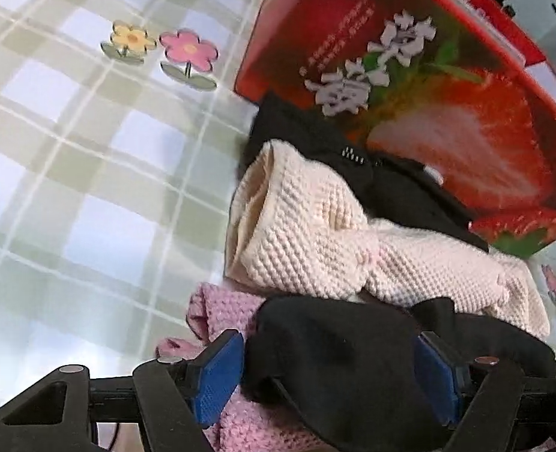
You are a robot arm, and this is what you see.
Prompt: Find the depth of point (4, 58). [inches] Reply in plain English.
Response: From the lens, point (4, 58) is about 7.6 inches away.

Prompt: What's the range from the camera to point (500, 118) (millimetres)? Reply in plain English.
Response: The depth of point (500, 118) is 264 millimetres.

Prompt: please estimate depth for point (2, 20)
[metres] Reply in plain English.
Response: Relative to the camera, point (2, 20) sits at a depth of 0.202 metres.

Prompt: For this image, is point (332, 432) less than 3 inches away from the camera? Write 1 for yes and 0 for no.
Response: 0

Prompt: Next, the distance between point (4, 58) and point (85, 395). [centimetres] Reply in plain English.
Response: Measured point to point, point (4, 58) and point (85, 395) are 19.6 centimetres apart.

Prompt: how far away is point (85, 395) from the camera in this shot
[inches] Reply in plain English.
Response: In this image, the depth of point (85, 395) is roughly 3.3 inches.

